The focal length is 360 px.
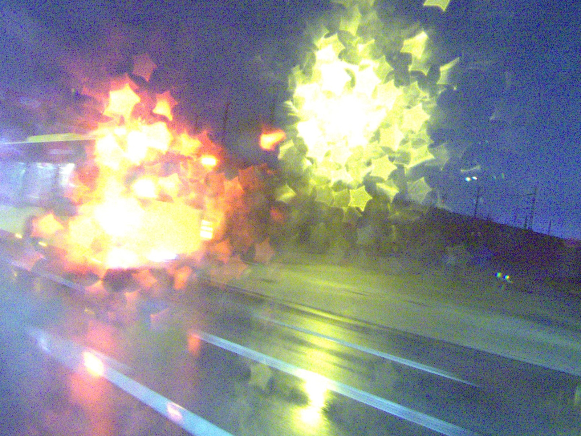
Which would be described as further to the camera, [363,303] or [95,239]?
[363,303]

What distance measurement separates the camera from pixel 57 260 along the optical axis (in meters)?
7.79

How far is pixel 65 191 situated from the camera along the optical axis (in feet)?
25.4

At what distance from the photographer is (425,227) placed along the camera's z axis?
42.7 m

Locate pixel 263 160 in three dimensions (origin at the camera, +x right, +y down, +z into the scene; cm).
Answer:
(-269, -550, 3574)

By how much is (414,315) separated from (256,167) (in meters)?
27.8

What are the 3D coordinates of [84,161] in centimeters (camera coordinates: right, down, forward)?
(-423, -111, 720)

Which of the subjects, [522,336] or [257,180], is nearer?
[522,336]

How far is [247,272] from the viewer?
11.4 m

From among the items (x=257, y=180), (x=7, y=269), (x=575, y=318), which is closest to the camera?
(x=7, y=269)

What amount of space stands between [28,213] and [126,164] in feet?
13.0

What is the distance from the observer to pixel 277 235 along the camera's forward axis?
25812mm

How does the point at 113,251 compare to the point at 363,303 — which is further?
the point at 363,303

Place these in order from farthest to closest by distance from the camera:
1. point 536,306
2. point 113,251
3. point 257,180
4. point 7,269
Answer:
1. point 257,180
2. point 536,306
3. point 7,269
4. point 113,251

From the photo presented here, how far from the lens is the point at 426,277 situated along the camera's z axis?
17.5 metres

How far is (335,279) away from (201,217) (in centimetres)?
633

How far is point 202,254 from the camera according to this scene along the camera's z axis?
8012mm

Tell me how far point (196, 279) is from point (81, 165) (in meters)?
3.72

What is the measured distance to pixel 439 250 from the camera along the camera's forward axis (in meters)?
40.2

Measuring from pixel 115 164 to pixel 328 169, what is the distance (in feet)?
64.5

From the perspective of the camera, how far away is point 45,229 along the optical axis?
7826 millimetres

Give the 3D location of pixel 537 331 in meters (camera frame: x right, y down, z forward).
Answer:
(5.65, 2.50, 8.45)

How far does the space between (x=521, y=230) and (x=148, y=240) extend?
2950 inches
